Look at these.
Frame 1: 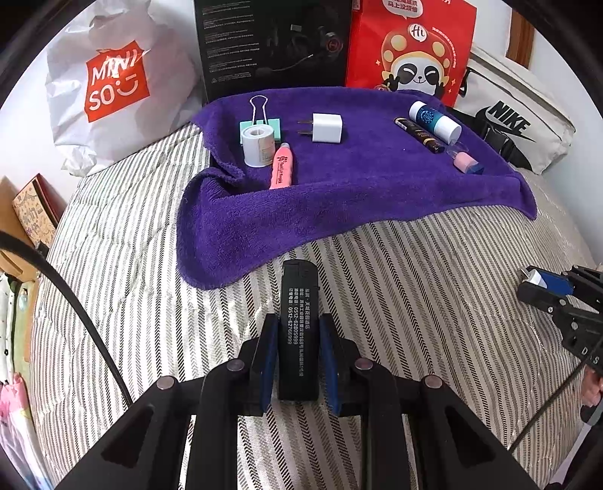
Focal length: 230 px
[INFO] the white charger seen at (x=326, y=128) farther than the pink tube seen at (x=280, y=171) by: 2.8 centimetres.
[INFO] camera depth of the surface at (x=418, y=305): 13.2 centimetres.
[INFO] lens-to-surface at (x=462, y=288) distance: 13.8 centimetres.
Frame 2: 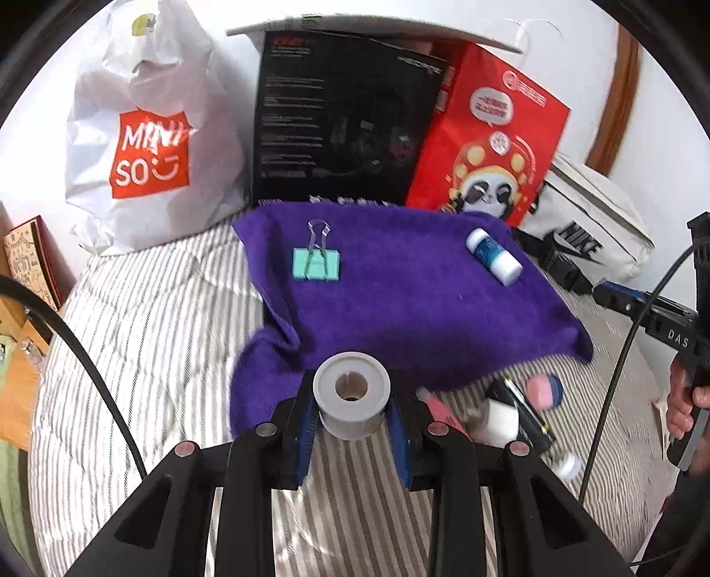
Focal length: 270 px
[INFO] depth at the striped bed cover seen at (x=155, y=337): 18.4 centimetres.
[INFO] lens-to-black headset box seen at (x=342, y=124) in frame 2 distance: 25.8 centimetres.
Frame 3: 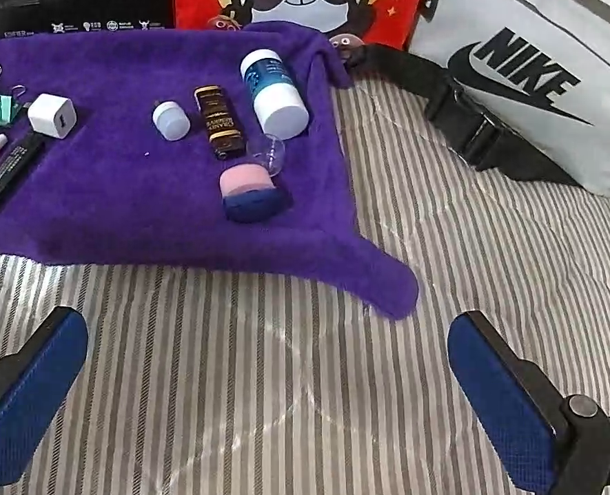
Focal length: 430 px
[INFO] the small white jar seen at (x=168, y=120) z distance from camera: 28.6 centimetres.
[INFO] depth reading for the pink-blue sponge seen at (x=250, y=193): 26.2 centimetres.
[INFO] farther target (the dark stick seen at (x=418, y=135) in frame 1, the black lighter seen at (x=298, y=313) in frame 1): The dark stick.
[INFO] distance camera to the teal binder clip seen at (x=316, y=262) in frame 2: 24.6 centimetres.
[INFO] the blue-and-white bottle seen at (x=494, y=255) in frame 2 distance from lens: 30.0 centimetres.
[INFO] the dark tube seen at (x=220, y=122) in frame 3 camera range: 30.2 centimetres.
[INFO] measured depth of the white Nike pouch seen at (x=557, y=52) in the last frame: 27.9 centimetres.
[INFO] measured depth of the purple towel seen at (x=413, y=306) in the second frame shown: 25.0 centimetres.
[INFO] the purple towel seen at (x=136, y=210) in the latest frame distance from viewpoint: 26.6 centimetres.
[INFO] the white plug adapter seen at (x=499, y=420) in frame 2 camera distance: 16.2 centimetres.
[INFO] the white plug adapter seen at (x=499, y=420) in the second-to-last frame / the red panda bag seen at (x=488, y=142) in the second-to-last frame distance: 33.5 centimetres.
